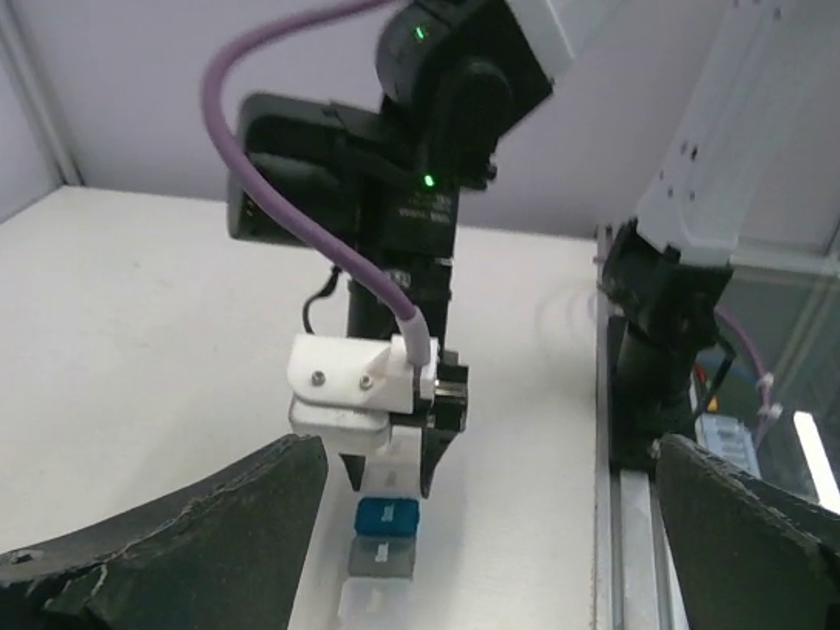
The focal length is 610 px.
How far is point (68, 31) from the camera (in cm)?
70.3
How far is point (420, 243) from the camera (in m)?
0.318
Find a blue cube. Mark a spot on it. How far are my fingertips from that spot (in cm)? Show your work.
Where the fingertips would meet: at (485, 450), depth ~ 14.9 cm
Blue cube: at (380, 518), depth ~ 37.5 cm
Ahead = object depth - fingertip depth = 37.5 - 14.9 = 22.6 cm
Right of the fingertips ~ -6.5 cm
Down from the fingertips ~ 7.0 cm
Straight-line distance = sqrt(ahead**2 + right**2 + down**2) = sqrt(22.6**2 + (-6.5)**2 + 7.0**2) = 24.5 cm
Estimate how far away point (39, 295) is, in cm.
59.7
